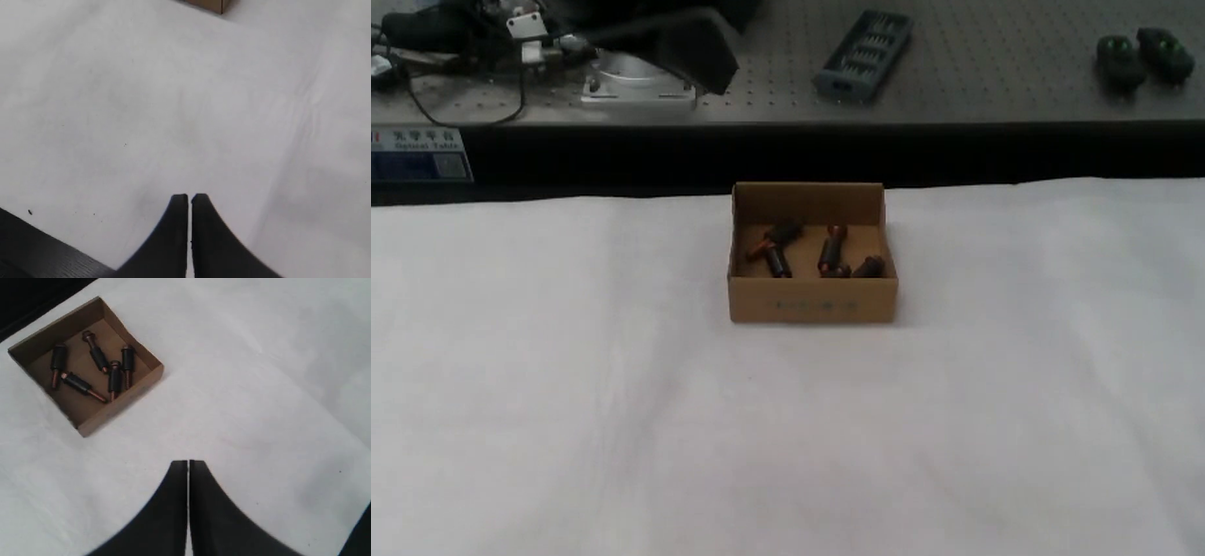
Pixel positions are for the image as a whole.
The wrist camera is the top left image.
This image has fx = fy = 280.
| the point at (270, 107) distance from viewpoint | 395 millimeters |
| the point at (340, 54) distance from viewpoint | 409 millimeters |
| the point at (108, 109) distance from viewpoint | 413 millimeters |
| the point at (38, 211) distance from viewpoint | 377 millimeters |
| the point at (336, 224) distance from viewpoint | 346 millimeters |
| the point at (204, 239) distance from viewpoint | 81 millimeters |
